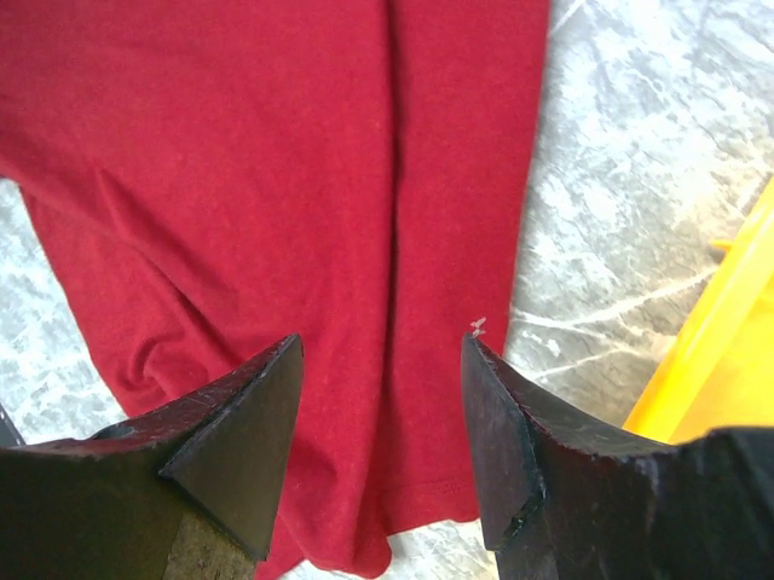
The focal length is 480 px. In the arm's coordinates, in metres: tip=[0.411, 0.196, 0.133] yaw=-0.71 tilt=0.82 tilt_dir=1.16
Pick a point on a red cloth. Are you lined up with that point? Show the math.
Red cloth: at (246, 174)
Going straight down, the gripper lands at: (453, 301)
Error right in the image ≈ -0.129 m
Error up in the image ≈ 0.072 m
Image right, in the arm's axes = (cos(yaw), sin(yaw)) = (cos(-0.71), sin(-0.71)) = (0.758, -0.652)
Image up, in the arm's axes = (-sin(yaw), cos(yaw)) = (0.652, 0.758)
Move = error right · image right + error up · image up = -0.129 · (0.758, -0.652) + 0.072 · (0.652, 0.758) = (-0.051, 0.139) m
Goal = tip + move = (0.411, 0.196) + (-0.051, 0.139) = (0.360, 0.335) m
Distance to move = √((-0.051)² + 0.139²) = 0.148 m
Lined up (within 0.02 m)? 0.148 ≥ 0.02, so no
